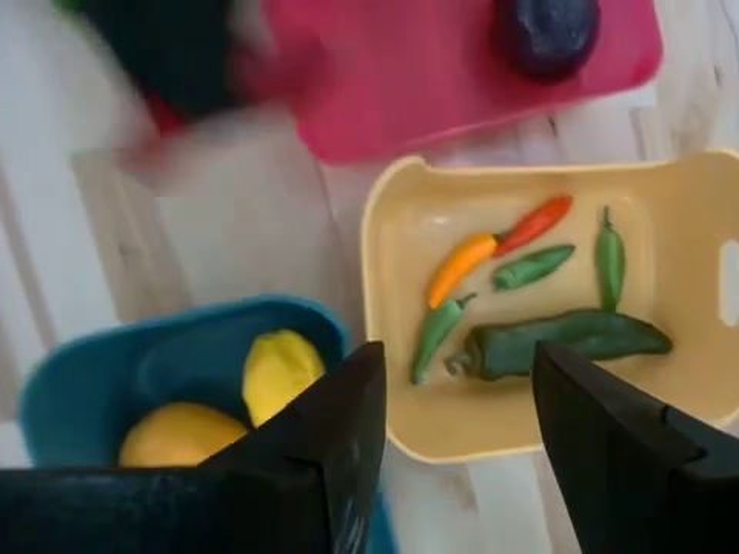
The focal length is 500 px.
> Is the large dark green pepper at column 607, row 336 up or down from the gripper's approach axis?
Down.
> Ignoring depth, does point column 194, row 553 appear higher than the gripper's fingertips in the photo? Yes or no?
No.
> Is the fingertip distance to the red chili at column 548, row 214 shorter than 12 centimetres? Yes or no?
No.
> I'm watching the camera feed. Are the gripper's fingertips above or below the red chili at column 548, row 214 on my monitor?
Below.
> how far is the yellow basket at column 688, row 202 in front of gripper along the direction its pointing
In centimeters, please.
18.3 centimetres.
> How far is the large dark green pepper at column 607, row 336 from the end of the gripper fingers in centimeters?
21.6 centimetres.
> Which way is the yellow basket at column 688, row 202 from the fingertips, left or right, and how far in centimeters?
14.4 centimetres right.
